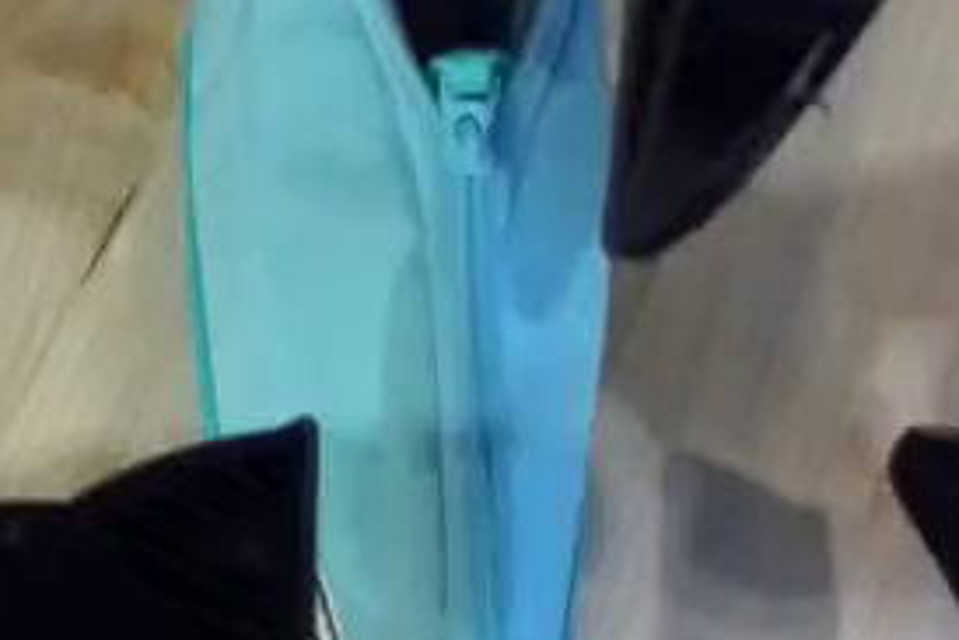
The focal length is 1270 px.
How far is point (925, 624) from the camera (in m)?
0.325
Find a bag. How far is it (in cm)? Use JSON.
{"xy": [390, 180], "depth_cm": 25.4}
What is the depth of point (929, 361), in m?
0.340
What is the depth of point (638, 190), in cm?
18.7
